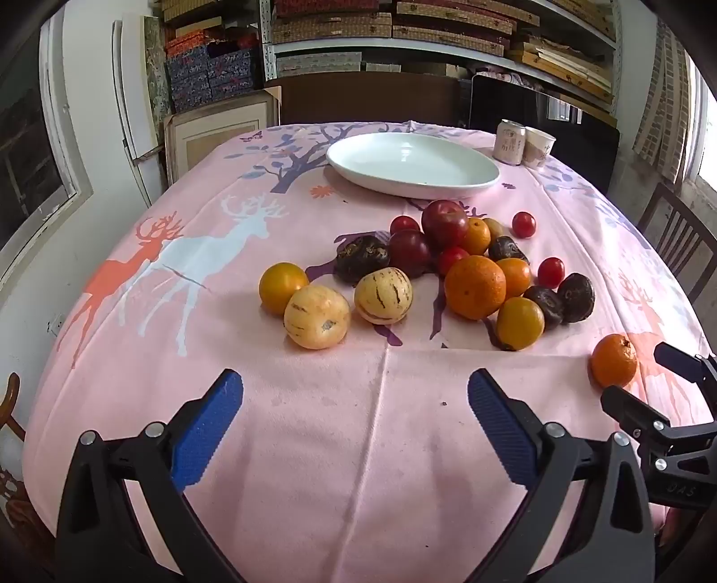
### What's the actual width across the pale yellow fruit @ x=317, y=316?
42 mm

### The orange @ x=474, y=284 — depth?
174 mm

